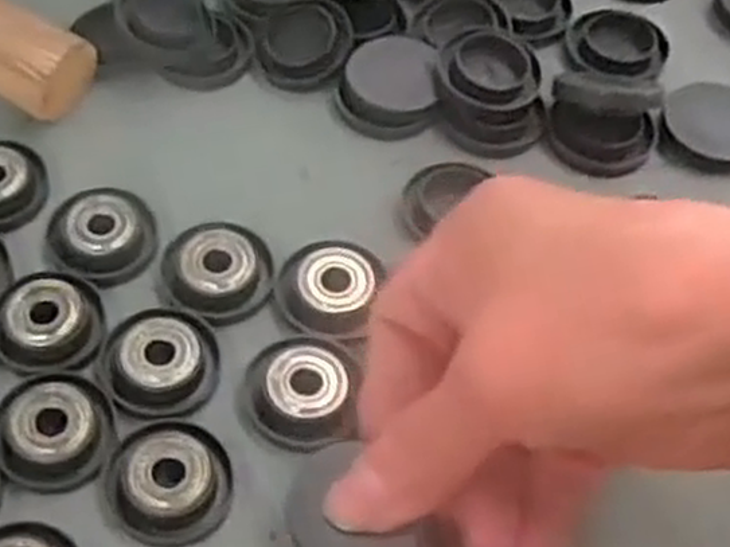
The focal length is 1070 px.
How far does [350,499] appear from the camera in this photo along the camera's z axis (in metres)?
0.252

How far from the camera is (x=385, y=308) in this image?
0.274 meters

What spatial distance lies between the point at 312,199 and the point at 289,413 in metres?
0.076

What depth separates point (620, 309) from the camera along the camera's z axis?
0.212m

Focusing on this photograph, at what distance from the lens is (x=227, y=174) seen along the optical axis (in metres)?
0.336

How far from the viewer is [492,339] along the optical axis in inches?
9.09

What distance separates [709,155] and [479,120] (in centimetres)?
7.0

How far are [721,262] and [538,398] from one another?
0.043 m

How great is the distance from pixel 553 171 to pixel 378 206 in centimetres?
5.8

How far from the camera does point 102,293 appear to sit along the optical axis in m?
0.301

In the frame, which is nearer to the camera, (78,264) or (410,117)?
(78,264)

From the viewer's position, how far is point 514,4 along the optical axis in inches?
14.99

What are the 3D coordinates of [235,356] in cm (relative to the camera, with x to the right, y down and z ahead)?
(-3.6, 2.3, 29.6)

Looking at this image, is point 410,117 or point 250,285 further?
point 410,117

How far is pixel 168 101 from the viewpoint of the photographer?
35.0 centimetres

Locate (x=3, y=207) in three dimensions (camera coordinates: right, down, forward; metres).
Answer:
(-0.110, -0.020, 0.316)

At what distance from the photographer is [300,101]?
0.353m

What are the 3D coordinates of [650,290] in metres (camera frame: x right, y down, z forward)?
(0.052, 0.003, 0.209)

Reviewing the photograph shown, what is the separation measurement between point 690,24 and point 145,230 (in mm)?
201

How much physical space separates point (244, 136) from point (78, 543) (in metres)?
0.145
